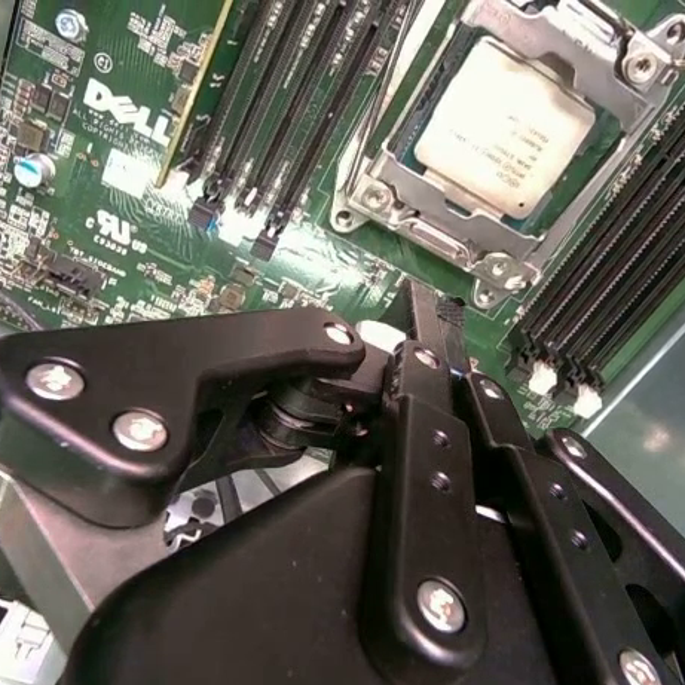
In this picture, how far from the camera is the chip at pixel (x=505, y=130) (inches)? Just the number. 6.7
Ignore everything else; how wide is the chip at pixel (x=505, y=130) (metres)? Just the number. 0.042
